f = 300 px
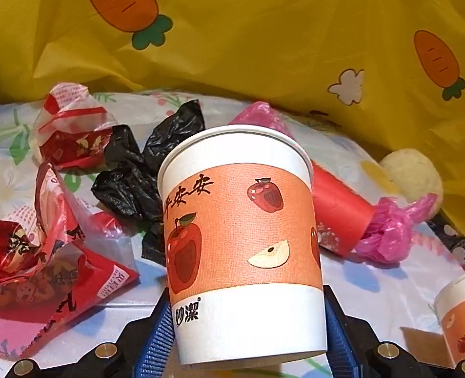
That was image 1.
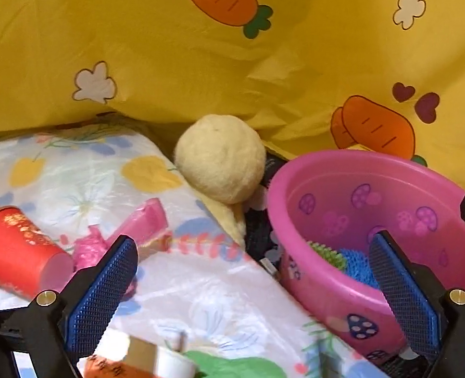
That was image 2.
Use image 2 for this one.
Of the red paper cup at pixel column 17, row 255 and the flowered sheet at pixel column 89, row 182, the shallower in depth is the red paper cup.
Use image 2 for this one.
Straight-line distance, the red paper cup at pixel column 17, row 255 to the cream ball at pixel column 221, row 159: 28.9 cm.
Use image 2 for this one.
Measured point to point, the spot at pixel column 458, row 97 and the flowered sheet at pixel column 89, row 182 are 51.4 cm apart.
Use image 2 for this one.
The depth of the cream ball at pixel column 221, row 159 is 40.6 cm.
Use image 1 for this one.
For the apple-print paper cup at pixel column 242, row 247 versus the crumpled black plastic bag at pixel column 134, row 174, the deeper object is the crumpled black plastic bag.
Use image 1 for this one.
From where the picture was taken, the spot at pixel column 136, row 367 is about 6.8 cm away.
